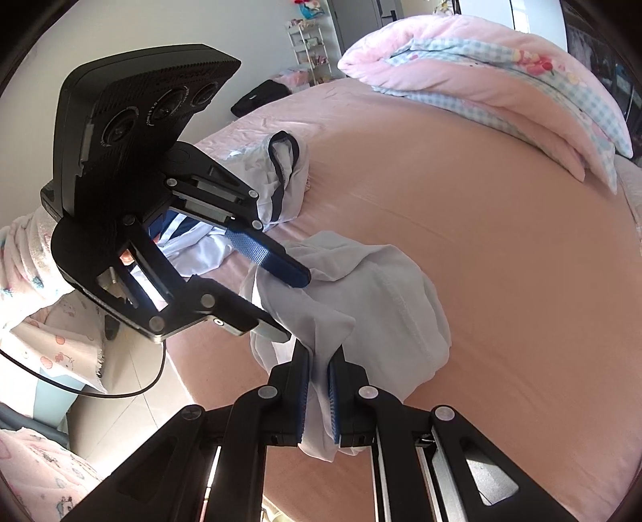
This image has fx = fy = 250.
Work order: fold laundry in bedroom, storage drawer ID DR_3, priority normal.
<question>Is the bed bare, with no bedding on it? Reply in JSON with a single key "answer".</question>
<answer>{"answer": "no"}</answer>
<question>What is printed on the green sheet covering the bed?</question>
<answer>The sheet is pink and plain.</answer>
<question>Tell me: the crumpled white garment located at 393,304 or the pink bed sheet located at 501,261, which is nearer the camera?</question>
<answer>crumpled white garment</answer>
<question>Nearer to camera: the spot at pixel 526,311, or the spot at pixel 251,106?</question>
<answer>spot at pixel 526,311</answer>
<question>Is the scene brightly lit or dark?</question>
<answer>Brightly lit.</answer>
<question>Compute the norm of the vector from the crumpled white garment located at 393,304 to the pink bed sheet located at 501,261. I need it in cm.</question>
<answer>20.2</answer>
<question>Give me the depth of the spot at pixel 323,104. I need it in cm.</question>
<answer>76.9</answer>
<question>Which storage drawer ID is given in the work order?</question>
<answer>DR_3</answer>
